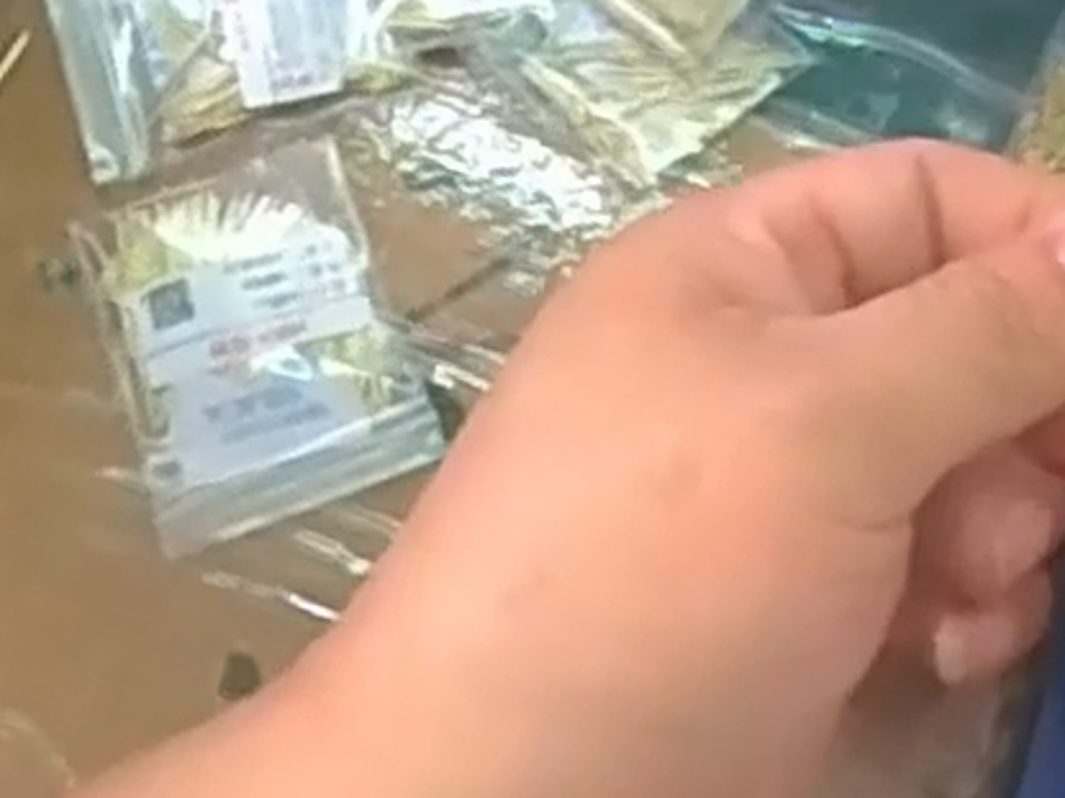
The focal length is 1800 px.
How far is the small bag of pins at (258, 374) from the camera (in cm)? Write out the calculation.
Edge pixels: (187, 183), (308, 512)
Actual size ≈ 5.8 cm
Size in pixels = √((308 − 187)² + (512 − 183)²) = 351 px
Depth = focal length × actual size / size in pixels = 1800 × 5.8 / 351 = 29.7 cm
